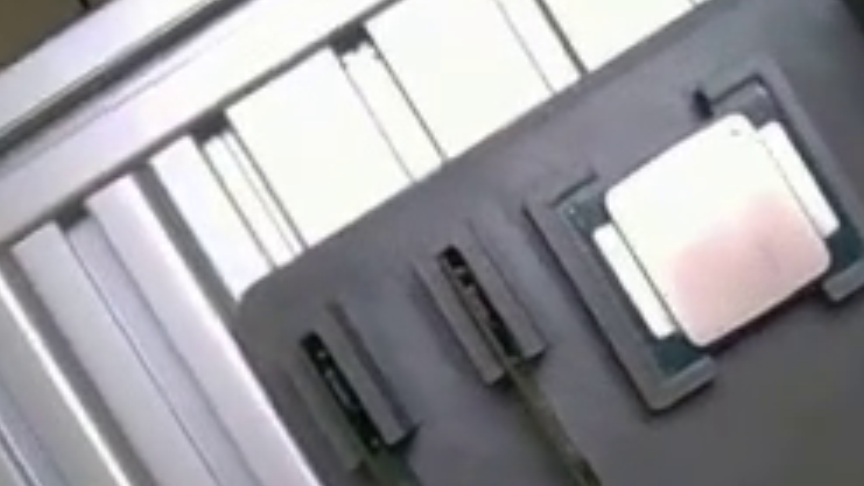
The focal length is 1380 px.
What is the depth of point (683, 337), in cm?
31.3
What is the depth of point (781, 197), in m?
0.308
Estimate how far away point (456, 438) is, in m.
0.327
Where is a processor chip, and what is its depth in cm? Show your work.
Pixel: (718, 232)
Opposite edges: (625, 288), (809, 175)
Apparent size = √((809 − 625)² + (288 − 175)²) = 216 px
Physical size ≈ 4.9 cm
Depth = focal length × physical size / apparent size = 1380 × 4.9 / 216 = 31.3 cm
